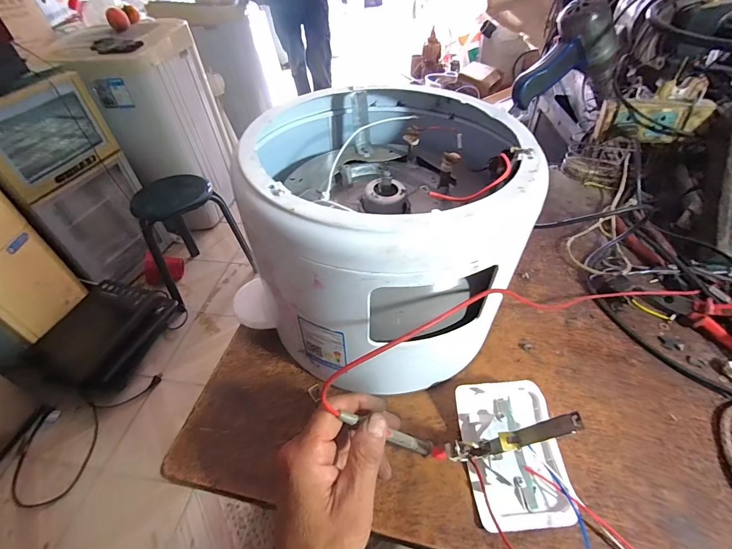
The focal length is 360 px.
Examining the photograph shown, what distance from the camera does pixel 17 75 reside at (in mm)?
1091

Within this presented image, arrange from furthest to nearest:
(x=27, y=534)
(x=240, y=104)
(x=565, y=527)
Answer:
1. (x=240, y=104)
2. (x=27, y=534)
3. (x=565, y=527)

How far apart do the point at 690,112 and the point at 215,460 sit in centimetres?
72.2

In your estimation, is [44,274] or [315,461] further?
[44,274]

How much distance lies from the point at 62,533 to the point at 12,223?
0.89 metres

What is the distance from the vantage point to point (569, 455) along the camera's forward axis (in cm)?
31.9

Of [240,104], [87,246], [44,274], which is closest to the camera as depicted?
[44,274]

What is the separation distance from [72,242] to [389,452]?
1465 mm

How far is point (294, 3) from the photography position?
2012 millimetres

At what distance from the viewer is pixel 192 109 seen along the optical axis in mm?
1595

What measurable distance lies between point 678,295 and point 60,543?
4.592ft

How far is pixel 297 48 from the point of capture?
7.342 ft

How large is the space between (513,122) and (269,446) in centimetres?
36.8

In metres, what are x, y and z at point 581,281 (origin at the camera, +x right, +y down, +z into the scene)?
(0.276, 0.010, 0.461)

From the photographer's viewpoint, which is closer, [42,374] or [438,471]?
[438,471]

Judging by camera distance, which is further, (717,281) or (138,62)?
(138,62)

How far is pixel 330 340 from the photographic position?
0.30 meters

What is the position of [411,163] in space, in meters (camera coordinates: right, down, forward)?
(0.049, -0.120, 0.390)

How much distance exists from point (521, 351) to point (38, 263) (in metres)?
1.46

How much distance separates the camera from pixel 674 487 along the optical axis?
11.93 inches

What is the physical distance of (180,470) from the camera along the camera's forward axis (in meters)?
0.31

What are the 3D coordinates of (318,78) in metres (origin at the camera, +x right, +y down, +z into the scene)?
(-0.307, -1.272, 2.334)

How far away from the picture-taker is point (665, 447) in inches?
12.79
